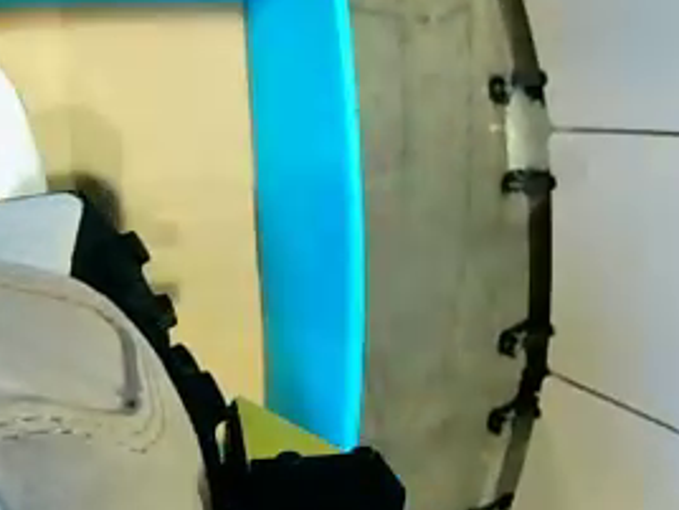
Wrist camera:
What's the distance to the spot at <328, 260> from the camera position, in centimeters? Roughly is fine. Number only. 31
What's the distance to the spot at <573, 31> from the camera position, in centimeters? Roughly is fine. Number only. 133
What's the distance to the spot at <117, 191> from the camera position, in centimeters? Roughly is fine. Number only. 34
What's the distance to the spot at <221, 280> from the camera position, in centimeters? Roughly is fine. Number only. 40
